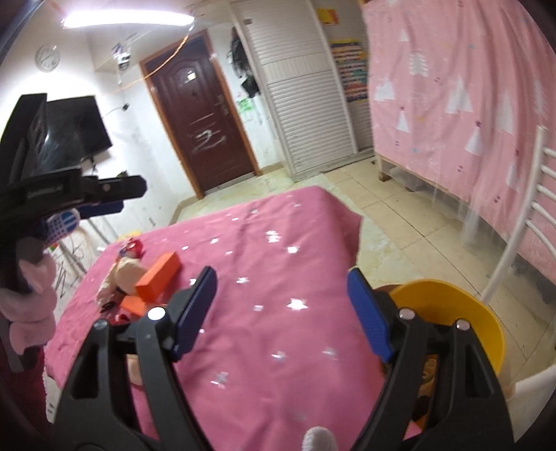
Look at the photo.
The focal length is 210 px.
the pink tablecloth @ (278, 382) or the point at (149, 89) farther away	The point at (149, 89).
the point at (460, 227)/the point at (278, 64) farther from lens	The point at (278, 64).
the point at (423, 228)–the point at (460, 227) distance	266 mm.
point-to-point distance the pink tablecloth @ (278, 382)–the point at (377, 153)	1729 mm.
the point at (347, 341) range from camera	134 mm.
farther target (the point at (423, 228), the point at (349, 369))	The point at (423, 228).
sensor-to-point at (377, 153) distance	1531 mm.
